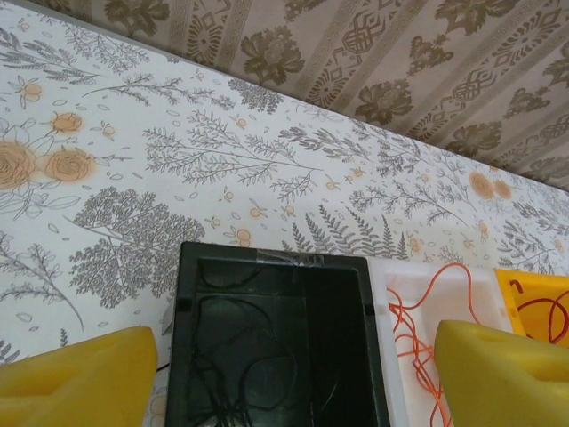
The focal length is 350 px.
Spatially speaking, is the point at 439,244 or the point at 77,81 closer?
the point at 77,81

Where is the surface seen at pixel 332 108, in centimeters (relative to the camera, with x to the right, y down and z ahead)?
(5.5, -12.8, 41.8)

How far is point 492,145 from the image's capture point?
0.455 m

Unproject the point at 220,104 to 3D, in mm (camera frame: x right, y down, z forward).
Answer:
(-65, -107, 337)

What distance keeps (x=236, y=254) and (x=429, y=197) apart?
28.5cm

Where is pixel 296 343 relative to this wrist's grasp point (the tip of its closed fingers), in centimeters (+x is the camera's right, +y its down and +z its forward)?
(0.5, 6.5, 17.2)

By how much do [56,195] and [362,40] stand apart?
30.1cm

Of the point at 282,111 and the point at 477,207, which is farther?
the point at 477,207

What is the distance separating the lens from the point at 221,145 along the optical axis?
31.8cm

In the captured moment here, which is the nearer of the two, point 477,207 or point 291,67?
point 291,67

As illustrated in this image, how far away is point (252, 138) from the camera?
0.335m

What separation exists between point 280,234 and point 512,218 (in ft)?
1.084

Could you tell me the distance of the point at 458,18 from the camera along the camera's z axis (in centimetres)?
31.3

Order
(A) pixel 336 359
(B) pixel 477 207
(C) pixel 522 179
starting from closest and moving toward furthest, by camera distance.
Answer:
(A) pixel 336 359
(B) pixel 477 207
(C) pixel 522 179

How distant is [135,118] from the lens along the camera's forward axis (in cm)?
29.5

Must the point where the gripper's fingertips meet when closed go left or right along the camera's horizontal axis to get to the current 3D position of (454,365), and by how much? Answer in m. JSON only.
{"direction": "right", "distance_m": 0.039}

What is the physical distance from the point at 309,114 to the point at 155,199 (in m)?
0.194

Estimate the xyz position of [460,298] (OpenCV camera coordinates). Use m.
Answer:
(0.139, 0.068, 0.275)

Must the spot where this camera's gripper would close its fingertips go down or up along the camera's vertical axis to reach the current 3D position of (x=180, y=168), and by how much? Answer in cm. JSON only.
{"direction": "up", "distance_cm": 7.3}

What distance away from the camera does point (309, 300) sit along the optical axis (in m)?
0.272

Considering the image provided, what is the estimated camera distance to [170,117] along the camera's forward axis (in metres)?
0.309

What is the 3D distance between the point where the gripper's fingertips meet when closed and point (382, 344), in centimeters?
13.4

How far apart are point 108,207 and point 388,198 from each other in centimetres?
26.8

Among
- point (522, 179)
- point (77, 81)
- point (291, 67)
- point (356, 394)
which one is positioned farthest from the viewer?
point (522, 179)

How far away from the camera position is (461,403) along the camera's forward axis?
81mm

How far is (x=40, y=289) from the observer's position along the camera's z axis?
0.219 m

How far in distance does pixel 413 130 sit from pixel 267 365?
13.26 inches
